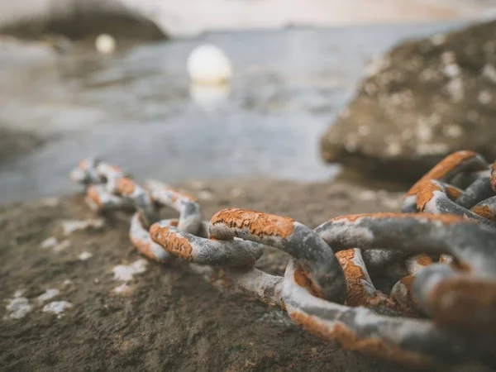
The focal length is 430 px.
From point (x=359, y=113) to the white buoy @ (x=209, y=65) it is 2.3 metres.
The real-world distance between point (x=112, y=276) and point (x=460, y=282) is approximately 0.5 metres.
From the viewpoint of this photo, the white buoy @ (x=209, y=65) is 3.5 metres away.
Measured from the camera, point (x=359, y=113) is 1.4 metres away.
The depth at point (x=112, y=276) is 0.6 metres.
Of point (x=215, y=67) and point (x=460, y=282), the one nearer the lens is point (x=460, y=282).
